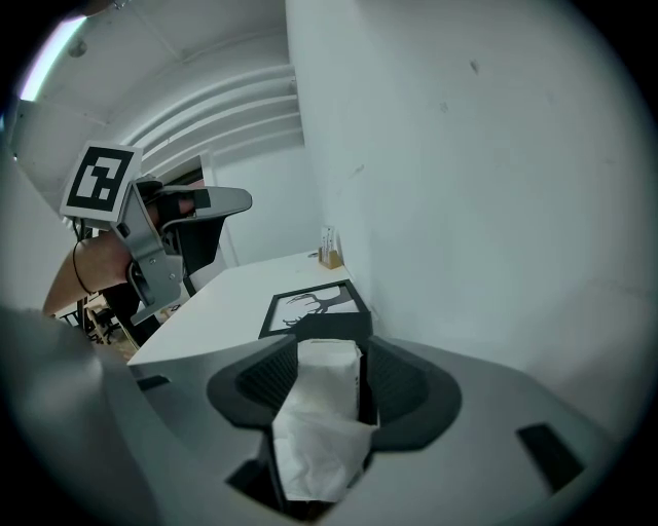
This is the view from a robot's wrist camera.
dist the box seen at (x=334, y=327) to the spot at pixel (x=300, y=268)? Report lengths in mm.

372 mm

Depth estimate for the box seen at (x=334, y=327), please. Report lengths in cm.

23.7 cm

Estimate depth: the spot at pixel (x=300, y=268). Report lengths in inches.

22.9 in

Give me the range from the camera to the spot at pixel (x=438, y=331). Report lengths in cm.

11.5 cm

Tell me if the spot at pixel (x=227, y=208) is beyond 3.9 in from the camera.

yes

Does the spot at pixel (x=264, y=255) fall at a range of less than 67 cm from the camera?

no

